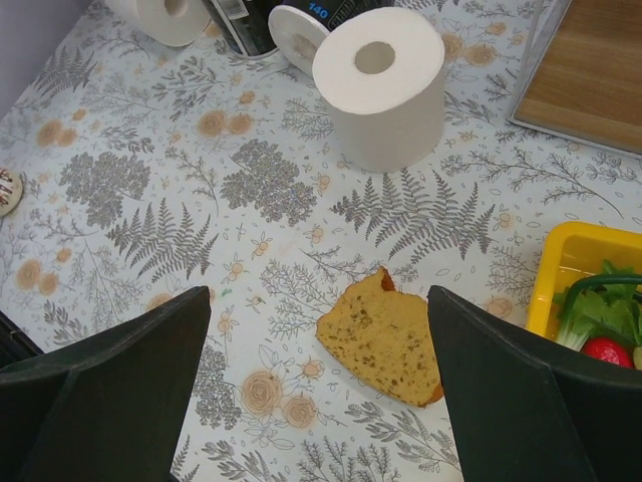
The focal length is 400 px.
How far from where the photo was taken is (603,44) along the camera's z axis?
372 millimetres

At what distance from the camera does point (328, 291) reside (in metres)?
0.383

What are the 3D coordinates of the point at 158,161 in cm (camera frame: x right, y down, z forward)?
(-20.6, -10.7, 49.9)

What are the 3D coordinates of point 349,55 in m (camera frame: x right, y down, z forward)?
(0.024, -0.164, 0.339)

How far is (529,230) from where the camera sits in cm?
34.9

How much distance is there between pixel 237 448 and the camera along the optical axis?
0.359m

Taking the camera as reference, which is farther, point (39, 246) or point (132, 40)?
point (132, 40)

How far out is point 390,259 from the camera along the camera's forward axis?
1.233ft

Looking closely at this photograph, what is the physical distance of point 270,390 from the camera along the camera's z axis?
0.368 meters

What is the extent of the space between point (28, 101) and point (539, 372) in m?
0.786

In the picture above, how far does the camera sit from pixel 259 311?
396 mm

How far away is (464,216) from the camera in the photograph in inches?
14.55

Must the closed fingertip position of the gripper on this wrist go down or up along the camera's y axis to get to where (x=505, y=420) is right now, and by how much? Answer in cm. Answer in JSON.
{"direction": "down", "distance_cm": 2.0}

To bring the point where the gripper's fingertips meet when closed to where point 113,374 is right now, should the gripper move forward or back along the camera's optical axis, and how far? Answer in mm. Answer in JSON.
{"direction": "back", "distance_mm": 68}

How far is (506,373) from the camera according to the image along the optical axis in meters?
0.086

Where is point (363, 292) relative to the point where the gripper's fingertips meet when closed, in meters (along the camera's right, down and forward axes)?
(0.039, 0.022, 0.199)

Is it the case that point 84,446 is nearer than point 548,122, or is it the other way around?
point 84,446

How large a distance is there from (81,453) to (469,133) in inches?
16.00

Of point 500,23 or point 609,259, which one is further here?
point 500,23

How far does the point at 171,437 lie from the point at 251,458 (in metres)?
0.279

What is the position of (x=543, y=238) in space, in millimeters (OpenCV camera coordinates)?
(195, -6, 345)

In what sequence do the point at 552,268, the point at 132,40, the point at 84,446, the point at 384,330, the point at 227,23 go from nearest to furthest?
1. the point at 84,446
2. the point at 552,268
3. the point at 384,330
4. the point at 227,23
5. the point at 132,40

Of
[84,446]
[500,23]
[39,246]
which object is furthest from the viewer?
[39,246]

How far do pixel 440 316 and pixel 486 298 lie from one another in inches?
9.21

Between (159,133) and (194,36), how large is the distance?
154mm

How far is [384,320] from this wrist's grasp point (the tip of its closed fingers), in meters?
0.199

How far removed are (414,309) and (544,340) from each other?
0.241 meters
